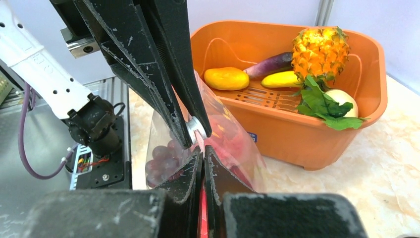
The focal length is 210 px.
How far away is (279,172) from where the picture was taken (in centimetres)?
42.8

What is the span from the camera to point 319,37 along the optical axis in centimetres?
37.3

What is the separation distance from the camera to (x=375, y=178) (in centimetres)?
39.6

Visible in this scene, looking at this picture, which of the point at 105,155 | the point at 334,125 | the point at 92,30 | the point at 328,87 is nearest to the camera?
the point at 92,30

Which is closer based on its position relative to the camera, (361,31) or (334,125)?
(334,125)

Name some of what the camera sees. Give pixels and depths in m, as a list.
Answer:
- pineapple (320, 48): 0.371 m

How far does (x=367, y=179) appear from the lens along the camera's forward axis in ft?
1.302

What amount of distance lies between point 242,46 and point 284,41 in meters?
0.108

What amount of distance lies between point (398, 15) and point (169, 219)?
753 millimetres

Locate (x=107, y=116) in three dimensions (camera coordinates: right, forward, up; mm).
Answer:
(-206, 427, 8)

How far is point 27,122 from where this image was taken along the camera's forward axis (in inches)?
24.44

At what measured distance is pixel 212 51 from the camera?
1.874 feet

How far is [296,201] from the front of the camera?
0.107ft

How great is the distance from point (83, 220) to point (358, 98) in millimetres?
499

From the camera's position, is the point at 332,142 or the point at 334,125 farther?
the point at 332,142

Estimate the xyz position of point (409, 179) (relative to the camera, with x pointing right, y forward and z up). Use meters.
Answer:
(0.365, 0.388, -0.108)

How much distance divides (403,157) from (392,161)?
2.6 cm

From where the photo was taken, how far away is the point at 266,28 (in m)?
0.503
